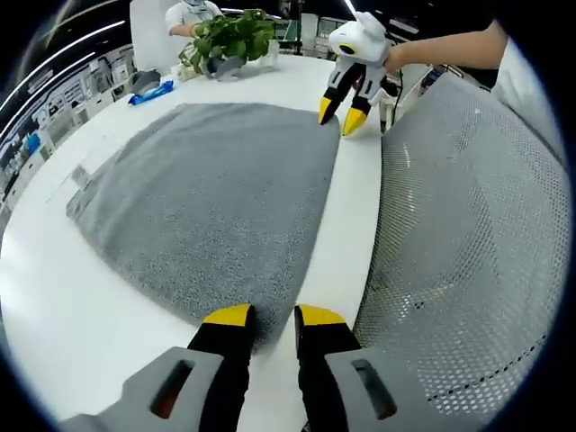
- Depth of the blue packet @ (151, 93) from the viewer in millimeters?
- 420 mm.
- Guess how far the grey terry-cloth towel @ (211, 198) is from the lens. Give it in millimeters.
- 174 mm.
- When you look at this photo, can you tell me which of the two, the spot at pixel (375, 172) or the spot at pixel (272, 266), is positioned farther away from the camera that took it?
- The spot at pixel (375, 172).
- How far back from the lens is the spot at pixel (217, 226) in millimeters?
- 156 mm.
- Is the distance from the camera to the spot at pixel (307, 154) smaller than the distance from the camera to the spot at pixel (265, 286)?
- No.
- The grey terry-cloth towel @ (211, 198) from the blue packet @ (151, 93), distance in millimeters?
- 599 mm.
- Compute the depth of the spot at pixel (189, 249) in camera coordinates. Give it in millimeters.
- 142 mm.
